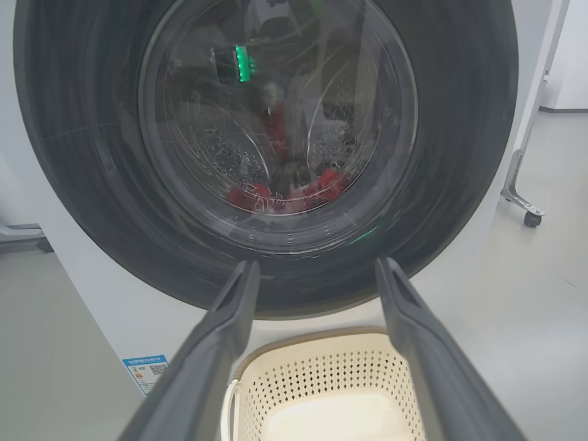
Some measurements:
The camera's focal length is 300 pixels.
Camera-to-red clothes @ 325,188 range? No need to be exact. 35 centimeters
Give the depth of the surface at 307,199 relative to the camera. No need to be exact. 36 centimeters
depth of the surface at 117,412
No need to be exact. 51 centimeters
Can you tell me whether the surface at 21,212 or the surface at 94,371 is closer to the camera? the surface at 94,371
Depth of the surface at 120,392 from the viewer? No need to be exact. 54 centimeters
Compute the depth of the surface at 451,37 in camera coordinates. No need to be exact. 24 centimeters
